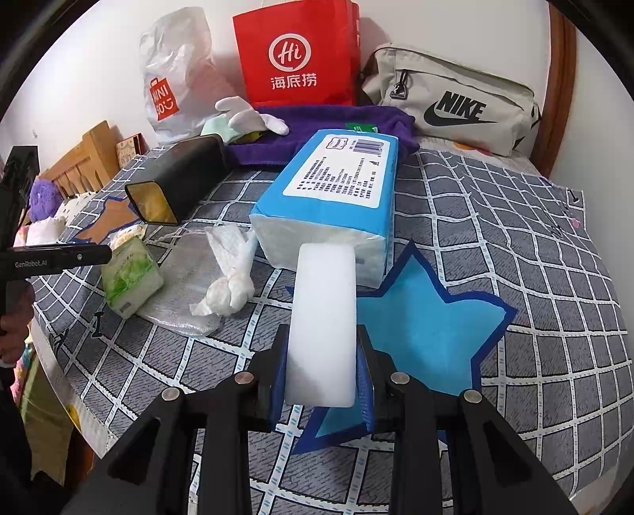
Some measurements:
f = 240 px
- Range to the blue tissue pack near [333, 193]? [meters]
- 0.153m
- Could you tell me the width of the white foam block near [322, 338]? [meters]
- 0.025m
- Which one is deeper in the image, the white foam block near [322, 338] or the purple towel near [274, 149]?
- the purple towel
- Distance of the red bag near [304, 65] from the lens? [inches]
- 13.3in
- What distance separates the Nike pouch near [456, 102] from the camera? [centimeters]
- 30.5cm
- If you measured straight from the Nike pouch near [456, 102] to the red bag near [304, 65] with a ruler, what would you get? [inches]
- 11.2in
